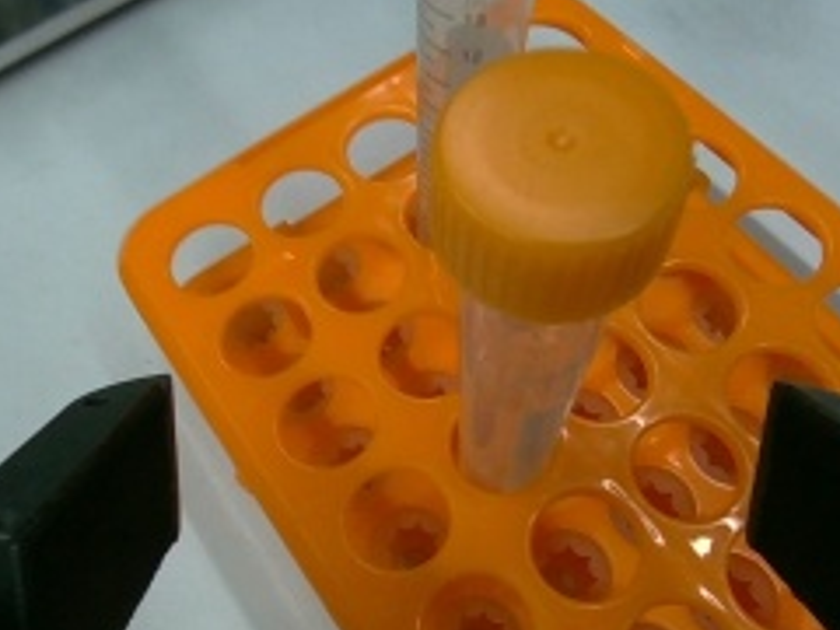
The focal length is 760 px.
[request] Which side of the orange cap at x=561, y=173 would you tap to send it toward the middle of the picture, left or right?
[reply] right
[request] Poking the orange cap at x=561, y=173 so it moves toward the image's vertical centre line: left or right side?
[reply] right
